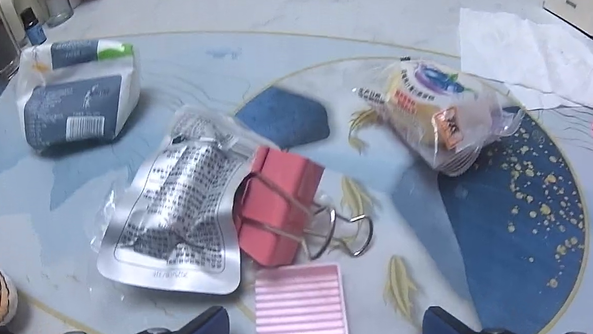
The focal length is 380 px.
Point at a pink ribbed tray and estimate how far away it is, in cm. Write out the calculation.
Position in the image: (300, 302)
Opposite edges: (256, 314), (345, 307)
Span in the image = √((345 − 256)² + (314 − 307)²) = 89 px
Real span ≈ 4.2 cm
Depth = focal length × real span / span in the image = 380 × 4.2 / 89 = 17.9 cm
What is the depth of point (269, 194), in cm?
17.0
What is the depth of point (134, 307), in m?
0.177
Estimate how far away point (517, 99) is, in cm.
26.5
